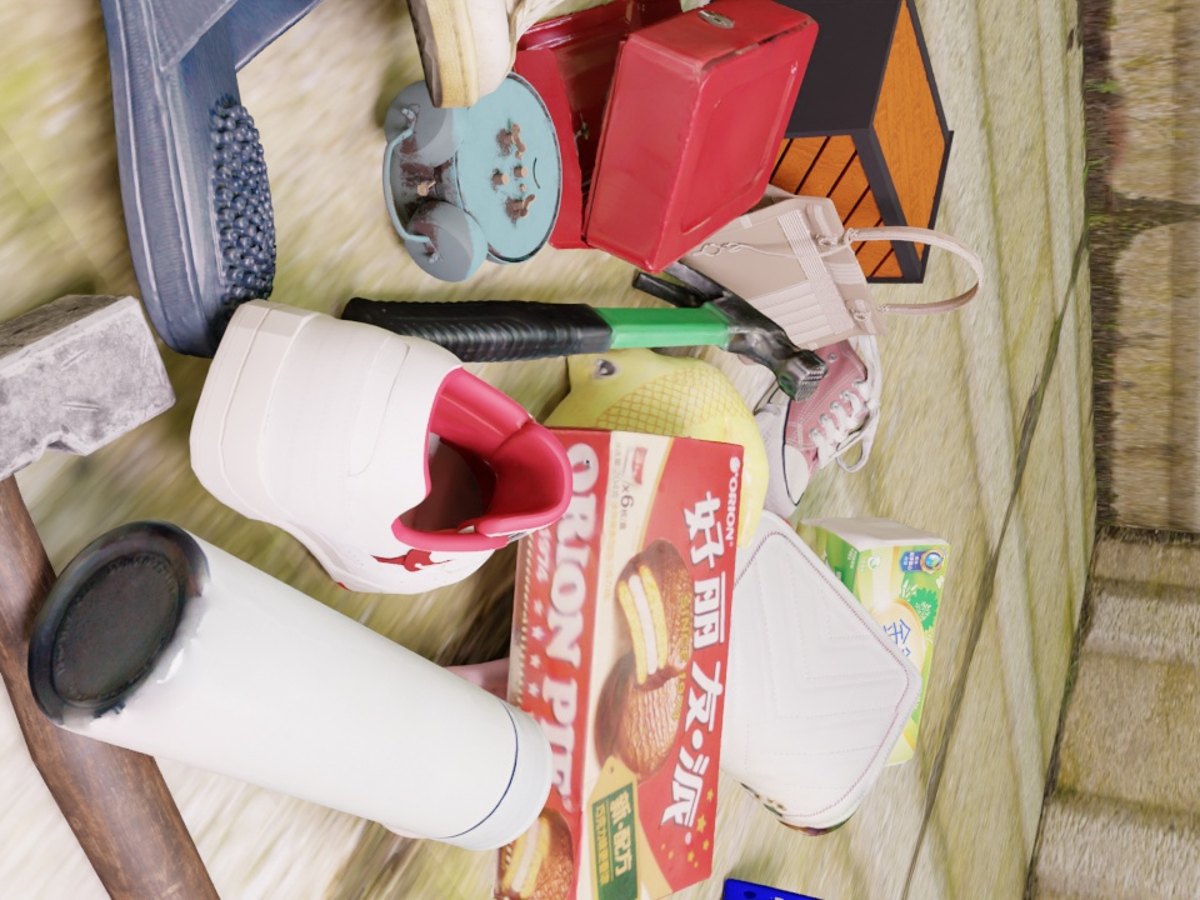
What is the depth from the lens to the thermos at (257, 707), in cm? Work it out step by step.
Opposite edges: (42, 604), (551, 773)
True size across the line of sight ≈ 20.0 cm
Apparent size = √((551 - 42)² + (773 - 604)²) = 536 px
Focal length ≈ 1150 px
Depth = focal length × true size / apparent size = 1150 × 20.0 / 536 = 42.9 cm
